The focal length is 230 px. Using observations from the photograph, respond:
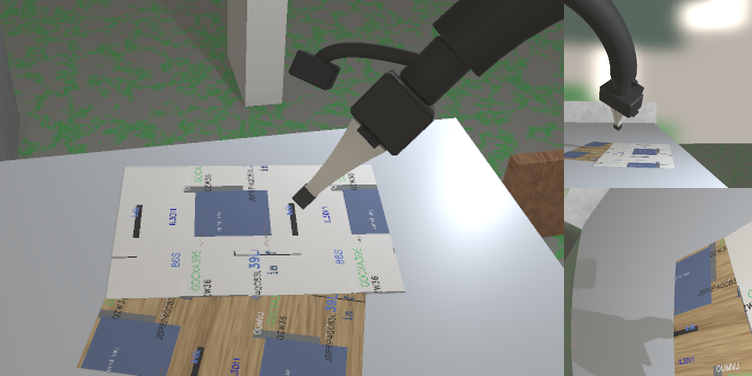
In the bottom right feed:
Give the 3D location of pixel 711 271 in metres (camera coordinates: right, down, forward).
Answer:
(0.062, -0.013, 0.266)

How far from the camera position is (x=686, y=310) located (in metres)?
0.28

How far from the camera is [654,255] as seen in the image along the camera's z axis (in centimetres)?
38.0

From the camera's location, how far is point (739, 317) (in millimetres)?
213

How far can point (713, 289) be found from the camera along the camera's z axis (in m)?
0.25

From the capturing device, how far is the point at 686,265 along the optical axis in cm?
30.5

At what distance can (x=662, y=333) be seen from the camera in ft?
0.98

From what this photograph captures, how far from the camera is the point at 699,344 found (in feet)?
0.80

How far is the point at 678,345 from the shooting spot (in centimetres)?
26.8

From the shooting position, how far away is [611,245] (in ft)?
1.83
